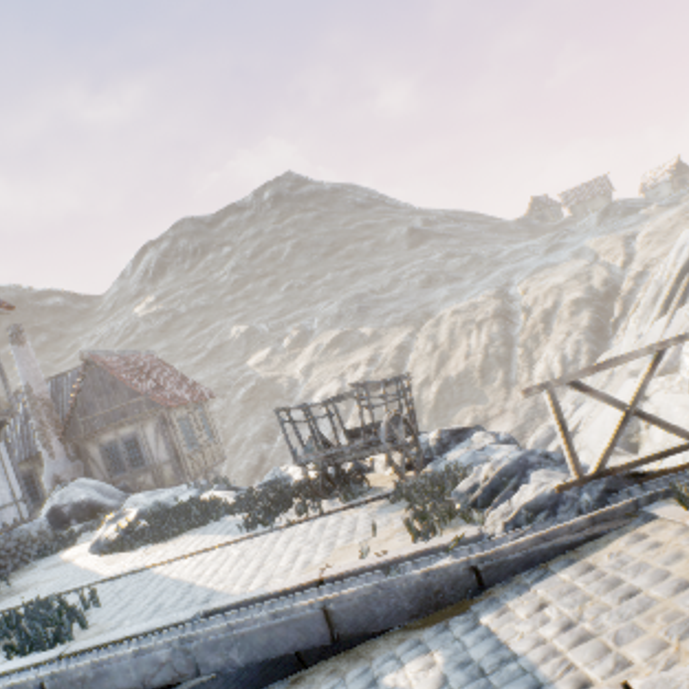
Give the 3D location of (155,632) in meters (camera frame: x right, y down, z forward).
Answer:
(-2.02, 3.09, 7.01)

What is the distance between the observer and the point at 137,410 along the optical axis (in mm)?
26091

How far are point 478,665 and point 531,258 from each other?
8234 cm

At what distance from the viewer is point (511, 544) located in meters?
6.47

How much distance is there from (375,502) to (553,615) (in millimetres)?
5522

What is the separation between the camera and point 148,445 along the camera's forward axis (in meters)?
26.2

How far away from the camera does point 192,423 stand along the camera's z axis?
2900cm

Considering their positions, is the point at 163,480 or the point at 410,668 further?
the point at 163,480

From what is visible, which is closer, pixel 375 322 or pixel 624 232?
pixel 624 232

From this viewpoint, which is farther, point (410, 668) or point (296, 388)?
point (296, 388)

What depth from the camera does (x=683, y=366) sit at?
111 feet

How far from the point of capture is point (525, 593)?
601cm

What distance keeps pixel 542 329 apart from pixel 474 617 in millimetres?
52204

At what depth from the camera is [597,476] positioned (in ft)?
22.9

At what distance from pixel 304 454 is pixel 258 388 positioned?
57.6 meters

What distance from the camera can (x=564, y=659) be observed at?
475 cm

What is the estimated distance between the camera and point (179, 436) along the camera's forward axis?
2682 cm

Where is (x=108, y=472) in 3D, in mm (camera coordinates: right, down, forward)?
(-9322, 5095, 26225)

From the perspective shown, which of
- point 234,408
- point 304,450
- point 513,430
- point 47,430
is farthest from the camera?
point 234,408

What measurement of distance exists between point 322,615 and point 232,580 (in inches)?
98.0

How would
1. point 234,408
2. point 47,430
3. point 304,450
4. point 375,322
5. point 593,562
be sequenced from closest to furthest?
1. point 593,562
2. point 304,450
3. point 47,430
4. point 234,408
5. point 375,322

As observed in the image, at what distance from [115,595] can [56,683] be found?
327cm

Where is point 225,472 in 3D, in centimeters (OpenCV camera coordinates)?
(-1000, 1073, 5634)
